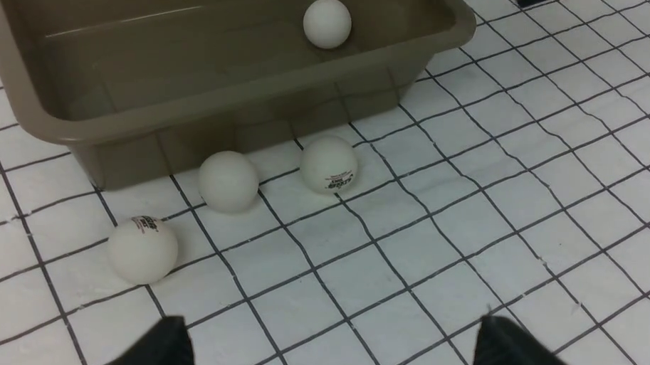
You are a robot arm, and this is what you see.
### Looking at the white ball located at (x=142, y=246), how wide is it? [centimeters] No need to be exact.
It's about 4 cm across.

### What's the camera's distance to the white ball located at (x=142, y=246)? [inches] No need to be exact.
Somewhere near 14 in.

